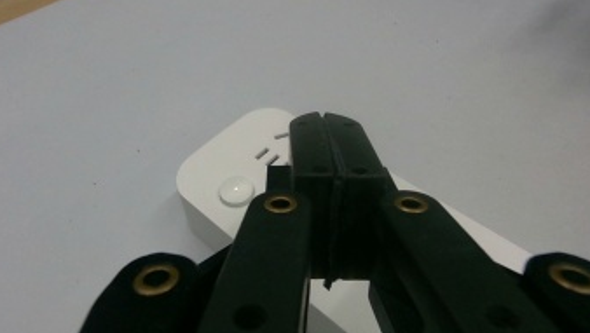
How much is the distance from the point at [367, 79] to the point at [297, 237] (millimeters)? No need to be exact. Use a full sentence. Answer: In the real scene, the point at [367, 79] and the point at [297, 237] are separated by 210 millimeters, point to point.
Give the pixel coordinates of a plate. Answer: I can't tell, because I don't see any plate.
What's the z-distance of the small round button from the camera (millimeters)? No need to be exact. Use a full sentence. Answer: The small round button appears at a camera distance of 160 millimeters.
